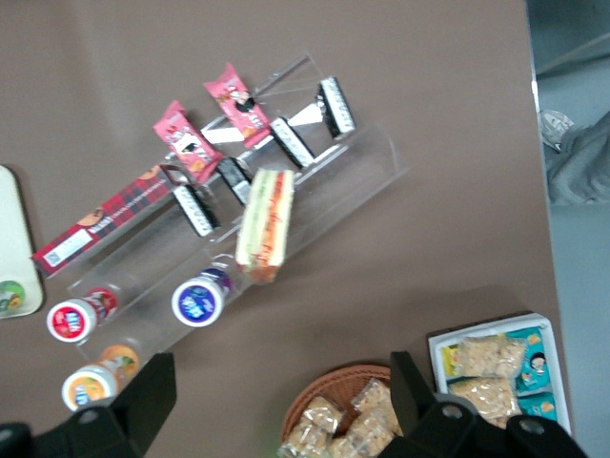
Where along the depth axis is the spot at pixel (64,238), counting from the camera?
0.526 m or so.
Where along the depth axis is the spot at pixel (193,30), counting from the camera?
0.610 m or so.
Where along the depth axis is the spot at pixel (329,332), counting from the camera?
0.666 m or so.
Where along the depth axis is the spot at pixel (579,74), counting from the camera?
1.344 m or so.
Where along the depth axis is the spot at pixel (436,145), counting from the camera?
0.635 m or so.
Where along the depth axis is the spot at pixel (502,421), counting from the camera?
0.608 m or so.
